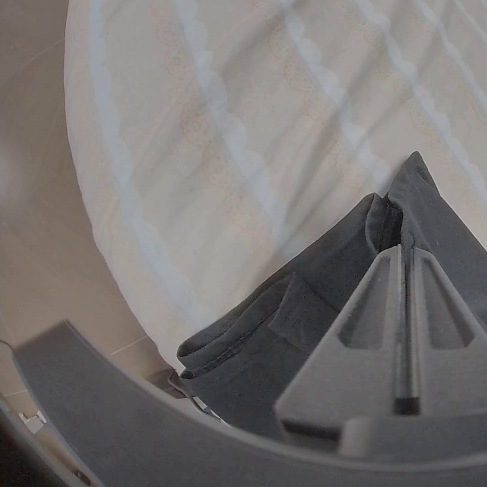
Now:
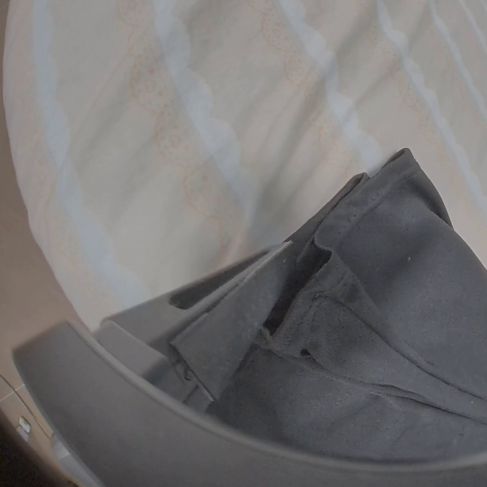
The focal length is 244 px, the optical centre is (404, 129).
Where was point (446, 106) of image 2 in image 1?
[458, 127]
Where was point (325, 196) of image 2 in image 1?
[340, 212]
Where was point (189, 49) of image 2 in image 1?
[226, 96]
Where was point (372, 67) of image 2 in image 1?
[383, 98]
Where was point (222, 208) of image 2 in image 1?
[255, 221]
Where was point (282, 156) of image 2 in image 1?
[304, 179]
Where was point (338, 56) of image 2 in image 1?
[351, 92]
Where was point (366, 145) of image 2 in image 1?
[378, 168]
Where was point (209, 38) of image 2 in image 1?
[242, 86]
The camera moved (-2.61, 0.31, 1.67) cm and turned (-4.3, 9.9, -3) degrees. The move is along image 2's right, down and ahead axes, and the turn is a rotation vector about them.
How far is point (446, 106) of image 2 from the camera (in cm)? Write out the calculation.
Match in image 1: (458, 127)
Lens distortion: small
Without the rotation = (458, 127) rotated by (4.3, -9.9, 3) degrees = (416, 111)
Shift in x = 416 - 446 = -30 px
Pixels from centre = 416 - 404 = 12 px
Depth = (focal length × move right - pixels from centre × move ahead) / shift = (244 × (-2.61) - 12 × 1.67) / (-30) = (-636.84 - 20.04) / (-30) = -656.88 / (-30) = 21.9 cm
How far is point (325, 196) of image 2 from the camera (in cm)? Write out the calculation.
Match in image 1: (340, 212)
Lens distortion: too large to triangulate
Estimated depth ≈ 13.0 cm
